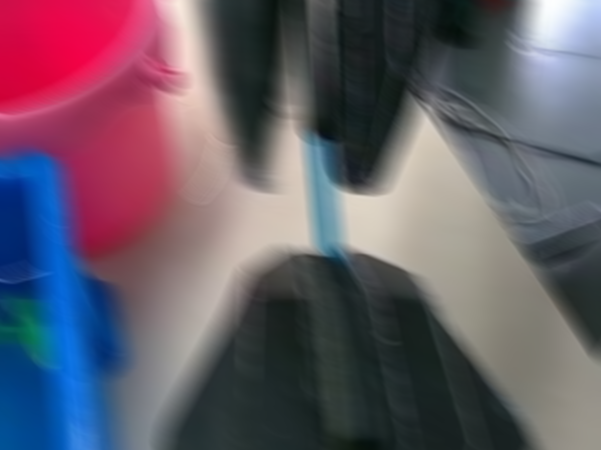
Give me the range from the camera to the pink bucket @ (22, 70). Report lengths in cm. about 31.1 cm
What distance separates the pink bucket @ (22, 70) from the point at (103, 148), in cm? about 9.3 cm
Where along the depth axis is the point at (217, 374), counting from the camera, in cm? about 6.7 cm
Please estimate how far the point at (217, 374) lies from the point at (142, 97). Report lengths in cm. about 19.7 cm
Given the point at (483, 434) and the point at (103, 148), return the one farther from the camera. the point at (103, 148)
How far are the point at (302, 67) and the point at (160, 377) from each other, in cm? about 16.4 cm
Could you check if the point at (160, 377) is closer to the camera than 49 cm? yes
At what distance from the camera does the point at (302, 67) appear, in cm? about 12.5 cm
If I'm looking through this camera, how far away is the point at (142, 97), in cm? about 24.8 cm
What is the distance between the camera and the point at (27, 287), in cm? about 25.0 cm
